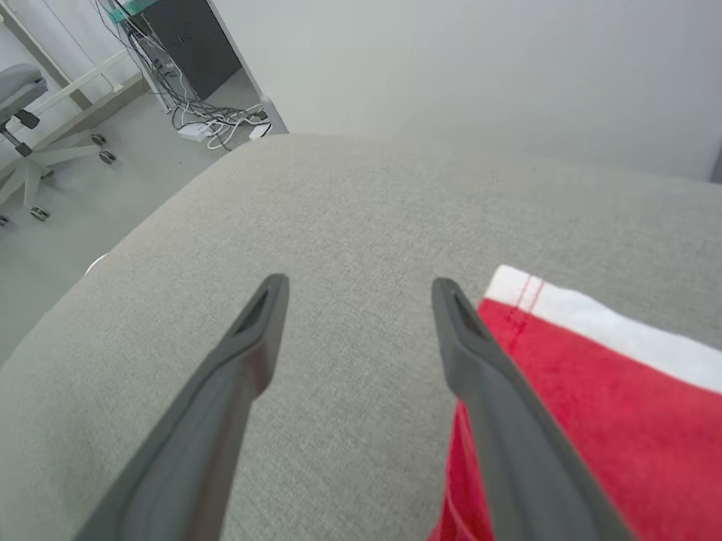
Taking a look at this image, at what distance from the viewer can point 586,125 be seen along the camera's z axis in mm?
520

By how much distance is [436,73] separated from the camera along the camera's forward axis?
0.614m

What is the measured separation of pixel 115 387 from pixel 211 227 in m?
0.182

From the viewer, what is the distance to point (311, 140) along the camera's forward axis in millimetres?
496

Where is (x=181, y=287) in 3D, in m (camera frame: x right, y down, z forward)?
(-0.169, 0.016, 0.346)

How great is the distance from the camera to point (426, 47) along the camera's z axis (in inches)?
23.21

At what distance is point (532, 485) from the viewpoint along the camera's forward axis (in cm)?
5.8

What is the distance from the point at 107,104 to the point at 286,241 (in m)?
2.632

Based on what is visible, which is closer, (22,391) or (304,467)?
(304,467)

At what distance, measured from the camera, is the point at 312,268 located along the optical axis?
0.301 meters

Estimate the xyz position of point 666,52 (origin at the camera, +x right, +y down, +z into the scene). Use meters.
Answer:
(0.350, -0.250, 0.402)

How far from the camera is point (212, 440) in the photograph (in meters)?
0.062

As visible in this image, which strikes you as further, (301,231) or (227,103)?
(227,103)

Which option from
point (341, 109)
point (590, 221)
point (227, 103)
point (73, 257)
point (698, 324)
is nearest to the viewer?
point (698, 324)

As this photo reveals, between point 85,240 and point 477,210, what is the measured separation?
5.587ft

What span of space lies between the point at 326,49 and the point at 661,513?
2.716ft

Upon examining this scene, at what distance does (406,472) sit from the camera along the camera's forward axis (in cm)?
18.3

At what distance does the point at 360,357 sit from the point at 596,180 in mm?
229

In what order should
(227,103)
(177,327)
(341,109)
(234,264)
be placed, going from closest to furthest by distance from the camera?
(177,327), (234,264), (341,109), (227,103)

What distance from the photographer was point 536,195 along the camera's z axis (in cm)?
28.6

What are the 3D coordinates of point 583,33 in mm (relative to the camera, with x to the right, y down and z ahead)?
(276, -295, 441)

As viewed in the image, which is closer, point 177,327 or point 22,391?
point 177,327

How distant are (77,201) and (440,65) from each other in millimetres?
1873
